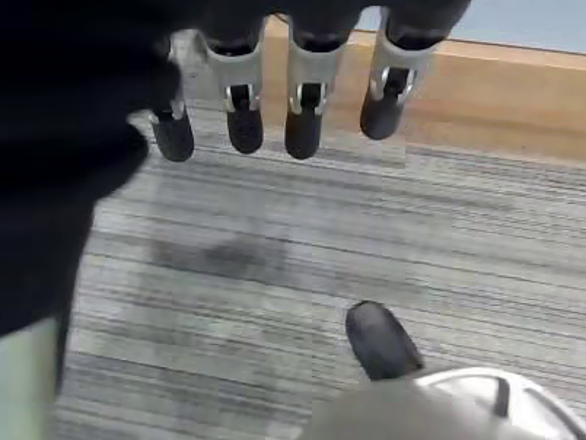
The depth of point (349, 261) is 23.6 in.
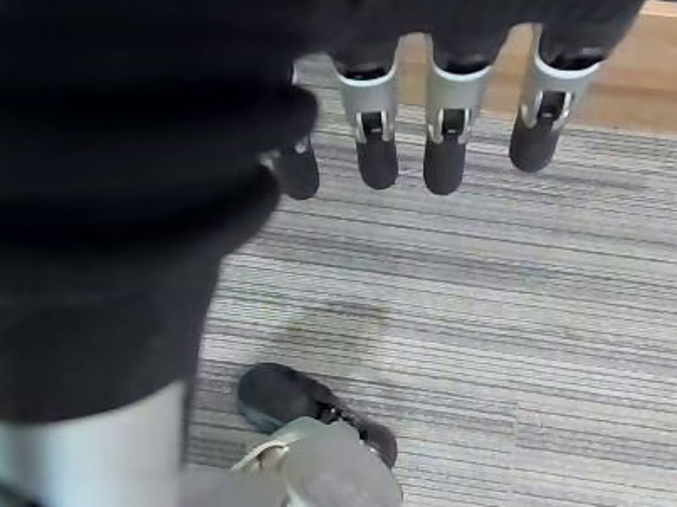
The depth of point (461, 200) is 24.5 in.
